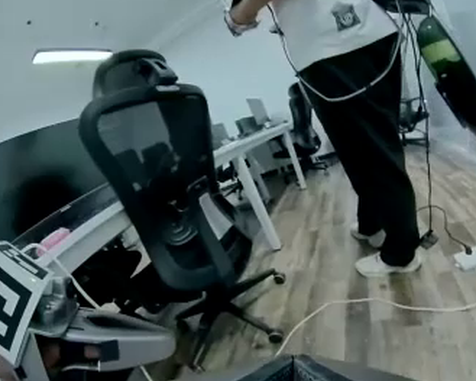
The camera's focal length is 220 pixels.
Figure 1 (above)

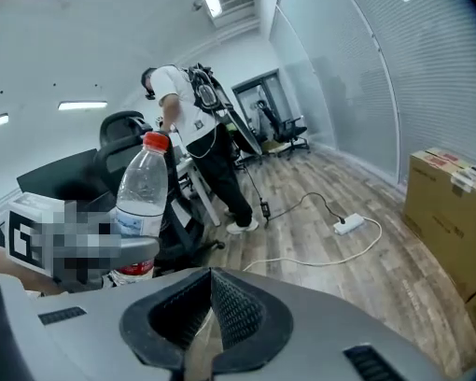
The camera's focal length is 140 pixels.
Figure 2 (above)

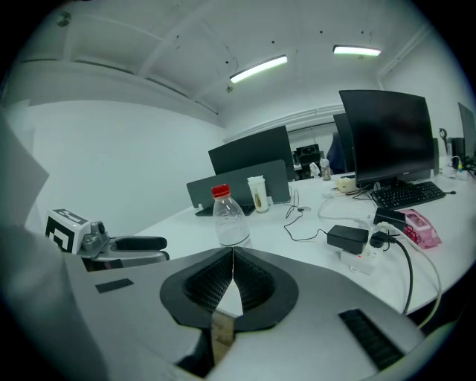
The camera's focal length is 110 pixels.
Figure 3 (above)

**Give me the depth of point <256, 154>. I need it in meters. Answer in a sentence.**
I'd say 0.733m.

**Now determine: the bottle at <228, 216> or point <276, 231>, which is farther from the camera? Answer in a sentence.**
The farther one is point <276, 231>.

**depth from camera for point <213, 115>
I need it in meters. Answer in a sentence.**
I'd say 2.836m.

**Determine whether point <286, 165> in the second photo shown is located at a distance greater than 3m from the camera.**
No

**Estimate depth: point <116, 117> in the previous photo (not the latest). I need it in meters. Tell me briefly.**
Approximately 0.450m.

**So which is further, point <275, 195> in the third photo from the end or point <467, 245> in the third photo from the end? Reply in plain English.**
Looks like point <275, 195> in the third photo from the end.

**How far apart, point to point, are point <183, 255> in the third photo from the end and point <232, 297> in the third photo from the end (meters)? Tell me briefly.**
Around 0.446m, point to point.

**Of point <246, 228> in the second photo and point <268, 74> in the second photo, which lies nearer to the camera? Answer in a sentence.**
Point <246, 228> in the second photo is closer.

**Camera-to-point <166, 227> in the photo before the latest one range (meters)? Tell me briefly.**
0.683m from the camera.

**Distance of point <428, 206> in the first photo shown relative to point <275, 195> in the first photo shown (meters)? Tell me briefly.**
approx 1.810m

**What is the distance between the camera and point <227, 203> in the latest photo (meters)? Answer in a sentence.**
I'd say 0.189m.

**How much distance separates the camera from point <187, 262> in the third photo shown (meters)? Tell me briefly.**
Roughly 0.070m from the viewpoint.

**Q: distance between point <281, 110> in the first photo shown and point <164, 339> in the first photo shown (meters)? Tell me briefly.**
Somewhere around 3.203m.

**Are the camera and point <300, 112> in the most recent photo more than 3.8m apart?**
No

